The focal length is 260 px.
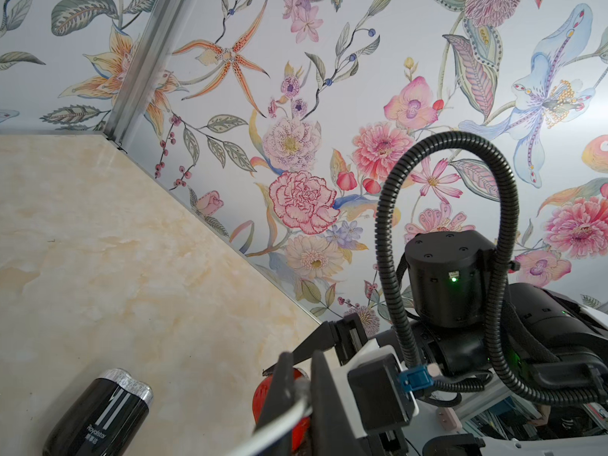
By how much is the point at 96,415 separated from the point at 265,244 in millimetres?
424

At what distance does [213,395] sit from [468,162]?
1.831ft

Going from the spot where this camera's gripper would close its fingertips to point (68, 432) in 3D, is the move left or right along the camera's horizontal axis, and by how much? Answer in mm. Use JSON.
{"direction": "left", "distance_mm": 179}

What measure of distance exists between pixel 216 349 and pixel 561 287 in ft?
2.274

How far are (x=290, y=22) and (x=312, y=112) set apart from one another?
0.508 ft

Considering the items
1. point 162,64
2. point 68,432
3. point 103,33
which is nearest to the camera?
point 68,432

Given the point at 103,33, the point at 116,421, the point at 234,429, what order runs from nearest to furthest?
the point at 116,421, the point at 234,429, the point at 103,33

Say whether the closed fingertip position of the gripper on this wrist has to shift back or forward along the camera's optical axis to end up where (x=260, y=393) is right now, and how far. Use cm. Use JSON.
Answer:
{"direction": "forward", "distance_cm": 11.8}

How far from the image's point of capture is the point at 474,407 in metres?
0.647

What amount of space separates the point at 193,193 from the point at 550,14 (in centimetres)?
73.4

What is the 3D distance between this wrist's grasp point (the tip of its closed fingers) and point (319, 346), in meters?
0.144

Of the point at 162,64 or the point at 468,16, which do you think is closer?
the point at 468,16

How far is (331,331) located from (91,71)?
574 mm

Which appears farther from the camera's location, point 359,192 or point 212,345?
point 359,192

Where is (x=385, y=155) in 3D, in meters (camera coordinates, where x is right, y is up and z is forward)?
(0.164, 0.138, 0.512)

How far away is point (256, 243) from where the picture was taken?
24.32 inches

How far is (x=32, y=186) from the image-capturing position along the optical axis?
13.59 inches

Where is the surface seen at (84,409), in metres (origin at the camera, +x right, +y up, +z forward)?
(-0.180, -0.139, 0.211)

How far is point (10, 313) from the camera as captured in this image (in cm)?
24.5

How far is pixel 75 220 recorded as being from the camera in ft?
1.157

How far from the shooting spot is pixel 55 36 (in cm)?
36.9

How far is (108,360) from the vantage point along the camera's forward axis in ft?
0.890

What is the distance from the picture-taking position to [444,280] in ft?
0.585

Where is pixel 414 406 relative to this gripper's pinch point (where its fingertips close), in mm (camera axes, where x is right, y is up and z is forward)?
(65, -49, 55)

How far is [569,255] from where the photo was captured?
52.1 cm

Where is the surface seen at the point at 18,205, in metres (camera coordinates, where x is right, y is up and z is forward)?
(-0.356, 0.027, 0.317)

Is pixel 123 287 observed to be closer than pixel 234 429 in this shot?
No
